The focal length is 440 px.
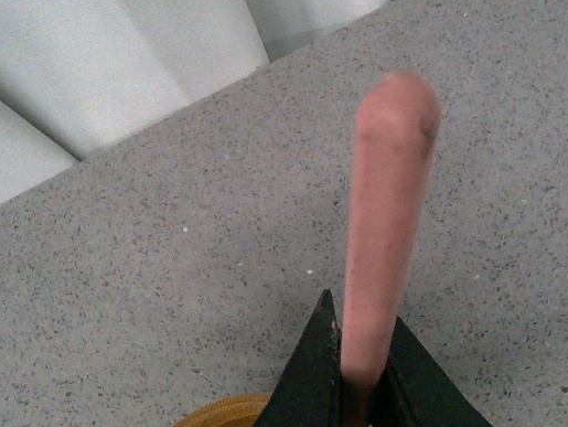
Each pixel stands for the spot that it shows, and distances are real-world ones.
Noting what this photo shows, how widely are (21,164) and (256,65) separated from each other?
183 millimetres

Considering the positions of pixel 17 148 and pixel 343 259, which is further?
pixel 17 148

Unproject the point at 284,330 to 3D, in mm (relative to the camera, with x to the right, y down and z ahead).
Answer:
(0, 67, 253)

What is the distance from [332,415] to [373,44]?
298 mm

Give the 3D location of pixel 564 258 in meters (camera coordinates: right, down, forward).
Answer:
(0.153, 0.025, 0.232)

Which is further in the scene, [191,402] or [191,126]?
[191,126]

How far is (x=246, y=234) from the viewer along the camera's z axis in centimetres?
28.1

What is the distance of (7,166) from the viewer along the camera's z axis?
12.17 inches

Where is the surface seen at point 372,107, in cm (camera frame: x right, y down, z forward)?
(1.0, -1.2, 4.9)

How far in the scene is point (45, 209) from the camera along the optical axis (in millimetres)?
326

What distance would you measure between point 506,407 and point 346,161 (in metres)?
0.16

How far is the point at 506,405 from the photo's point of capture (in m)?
0.21

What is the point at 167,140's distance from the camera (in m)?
0.32

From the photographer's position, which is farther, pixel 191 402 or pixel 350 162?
pixel 350 162

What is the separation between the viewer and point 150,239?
0.969 feet

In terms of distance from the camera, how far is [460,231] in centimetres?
25.1

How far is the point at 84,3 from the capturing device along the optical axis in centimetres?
24.1

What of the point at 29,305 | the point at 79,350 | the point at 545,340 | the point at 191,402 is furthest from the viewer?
the point at 29,305

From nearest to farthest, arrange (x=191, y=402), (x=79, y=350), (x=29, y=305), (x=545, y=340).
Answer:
(x=545, y=340) < (x=191, y=402) < (x=79, y=350) < (x=29, y=305)

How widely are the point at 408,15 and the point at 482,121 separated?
10.4 centimetres

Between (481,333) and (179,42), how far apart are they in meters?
0.25

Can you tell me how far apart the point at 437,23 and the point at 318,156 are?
5.27 inches

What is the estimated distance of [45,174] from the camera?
33.2 cm
